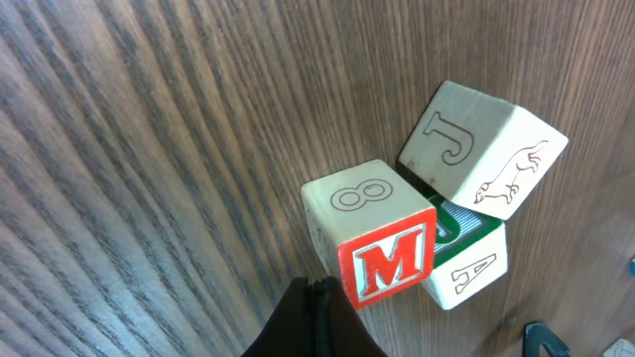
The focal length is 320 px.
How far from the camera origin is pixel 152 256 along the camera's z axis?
98 mm

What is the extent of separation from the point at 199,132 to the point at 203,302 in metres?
0.07

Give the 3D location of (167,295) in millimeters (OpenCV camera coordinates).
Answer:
(-50, 39, 107)

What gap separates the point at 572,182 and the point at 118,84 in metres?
0.20

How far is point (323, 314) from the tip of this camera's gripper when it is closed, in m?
0.02

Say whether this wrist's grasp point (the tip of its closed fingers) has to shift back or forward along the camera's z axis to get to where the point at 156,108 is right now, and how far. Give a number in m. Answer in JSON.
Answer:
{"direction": "back", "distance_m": 0.018}

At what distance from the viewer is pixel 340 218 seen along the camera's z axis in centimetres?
8.9

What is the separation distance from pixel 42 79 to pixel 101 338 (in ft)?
0.28

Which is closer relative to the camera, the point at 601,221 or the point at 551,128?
the point at 551,128

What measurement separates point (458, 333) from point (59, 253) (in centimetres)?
21.6

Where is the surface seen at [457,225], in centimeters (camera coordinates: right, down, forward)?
(4.8, 1.6, 11.0)

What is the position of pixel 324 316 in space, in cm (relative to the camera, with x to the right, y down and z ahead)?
(0.2, 3.2, 7.4)

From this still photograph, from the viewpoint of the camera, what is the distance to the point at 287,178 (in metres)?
0.10

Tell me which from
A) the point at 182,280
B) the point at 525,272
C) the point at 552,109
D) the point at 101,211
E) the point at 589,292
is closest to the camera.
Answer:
the point at 101,211

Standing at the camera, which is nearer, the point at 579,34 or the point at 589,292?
the point at 579,34

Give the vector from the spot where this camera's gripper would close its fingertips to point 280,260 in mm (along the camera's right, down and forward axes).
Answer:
(-13, -4, 22)

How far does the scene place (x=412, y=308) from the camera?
16.9 cm

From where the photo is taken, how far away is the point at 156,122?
0.260 feet

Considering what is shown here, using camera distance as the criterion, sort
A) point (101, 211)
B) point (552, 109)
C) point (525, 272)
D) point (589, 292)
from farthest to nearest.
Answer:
point (589, 292) > point (525, 272) > point (552, 109) > point (101, 211)

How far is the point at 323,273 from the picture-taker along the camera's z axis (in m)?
0.13

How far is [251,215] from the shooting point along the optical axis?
0.339 feet

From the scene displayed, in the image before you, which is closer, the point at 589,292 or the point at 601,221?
the point at 601,221

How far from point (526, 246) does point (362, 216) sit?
0.14m

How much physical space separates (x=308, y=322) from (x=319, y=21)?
7.3 centimetres

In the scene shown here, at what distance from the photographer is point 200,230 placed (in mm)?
99

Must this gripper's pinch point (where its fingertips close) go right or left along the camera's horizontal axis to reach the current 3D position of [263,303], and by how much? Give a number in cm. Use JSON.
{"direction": "left", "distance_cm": 2.0}

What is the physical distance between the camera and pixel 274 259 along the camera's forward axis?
11.6 centimetres
